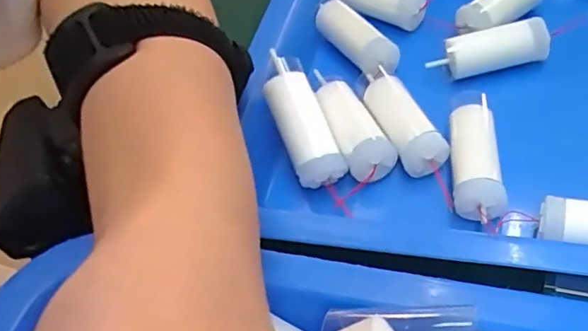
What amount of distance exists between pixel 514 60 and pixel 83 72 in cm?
18.5

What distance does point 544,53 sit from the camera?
0.816ft

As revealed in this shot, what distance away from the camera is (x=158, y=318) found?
97 mm

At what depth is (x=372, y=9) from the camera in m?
0.30

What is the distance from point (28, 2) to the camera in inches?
10.72

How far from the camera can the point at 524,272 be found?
17.5 cm

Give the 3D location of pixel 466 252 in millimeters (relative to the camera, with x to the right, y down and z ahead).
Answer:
(61, 30, 180)

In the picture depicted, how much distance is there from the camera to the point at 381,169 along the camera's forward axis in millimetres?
231

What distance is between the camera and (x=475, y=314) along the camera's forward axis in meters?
0.17

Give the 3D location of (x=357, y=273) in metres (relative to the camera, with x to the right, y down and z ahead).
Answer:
(0.023, 0.038, 0.186)

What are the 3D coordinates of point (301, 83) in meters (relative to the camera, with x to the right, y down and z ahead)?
(0.006, -0.035, 0.242)

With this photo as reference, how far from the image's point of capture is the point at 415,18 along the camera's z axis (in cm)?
28.6

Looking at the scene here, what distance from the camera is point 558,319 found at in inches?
6.45
